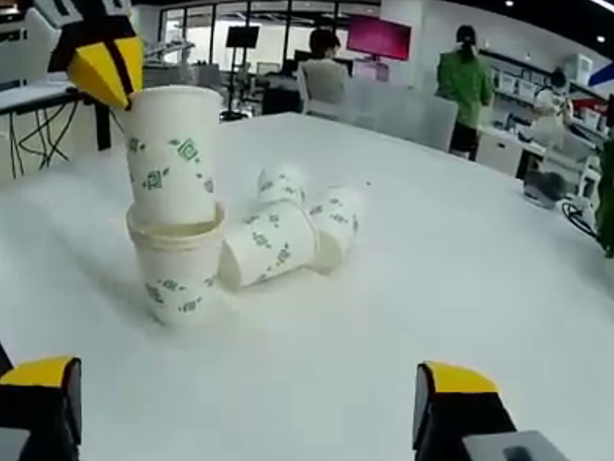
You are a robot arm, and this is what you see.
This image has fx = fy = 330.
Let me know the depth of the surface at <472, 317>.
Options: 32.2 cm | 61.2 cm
32.2 cm

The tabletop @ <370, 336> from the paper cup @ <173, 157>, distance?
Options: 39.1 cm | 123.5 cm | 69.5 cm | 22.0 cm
22.0 cm

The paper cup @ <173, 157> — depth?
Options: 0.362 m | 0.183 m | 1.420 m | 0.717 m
0.183 m

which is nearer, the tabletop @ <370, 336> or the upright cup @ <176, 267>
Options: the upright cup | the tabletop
the upright cup

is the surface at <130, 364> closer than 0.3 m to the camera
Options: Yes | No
Yes

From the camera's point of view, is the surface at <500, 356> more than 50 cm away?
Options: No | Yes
No

